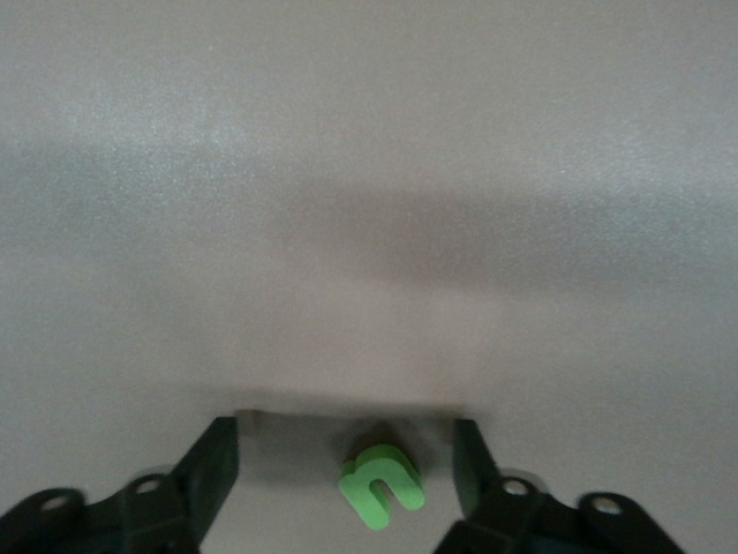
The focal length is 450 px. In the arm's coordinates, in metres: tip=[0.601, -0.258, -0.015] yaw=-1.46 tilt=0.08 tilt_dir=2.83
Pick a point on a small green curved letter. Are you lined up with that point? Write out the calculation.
Small green curved letter: at (383, 462)
Spot straight below the gripper: (344, 451)
Error right in the picture ≈ 0.015 m
Error up in the picture ≈ 0.005 m, ignoring height (the point only appears below the landing spot because of the viewpoint)
Picture right, in the arm's axes = (cos(yaw), sin(yaw)) = (cos(-1.46), sin(-1.46)) = (0.111, -0.994)
Picture up, in the arm's axes = (-sin(yaw), cos(yaw)) = (0.994, 0.111)
Move = error right · picture right + error up · picture up = 0.015 · (0.111, -0.994) + 0.005 · (0.994, 0.111) = (0.007, -0.014) m
Goal = tip + move = (0.601, -0.258) + (0.007, -0.014) = (0.608, -0.272) m
Distance to move = √(0.007² + (-0.014)²) = 0.016 m
Lined up (within 0.02 m)? 0.016 < 0.02, so yes
